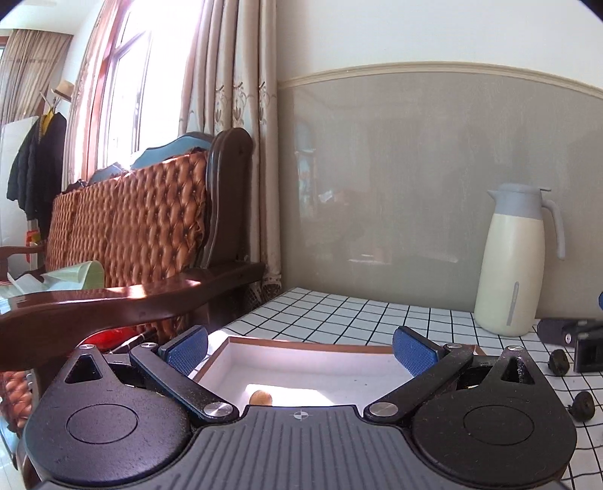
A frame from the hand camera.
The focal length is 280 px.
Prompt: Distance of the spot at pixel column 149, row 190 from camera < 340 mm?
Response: no

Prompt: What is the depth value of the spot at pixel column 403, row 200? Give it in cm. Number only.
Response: 58.5

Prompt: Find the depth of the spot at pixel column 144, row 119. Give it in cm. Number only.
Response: 114.5

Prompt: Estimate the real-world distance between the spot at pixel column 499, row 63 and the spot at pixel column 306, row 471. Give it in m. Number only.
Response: 0.769

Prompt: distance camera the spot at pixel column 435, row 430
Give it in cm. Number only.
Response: 4.9

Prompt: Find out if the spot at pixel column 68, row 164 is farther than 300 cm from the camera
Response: no

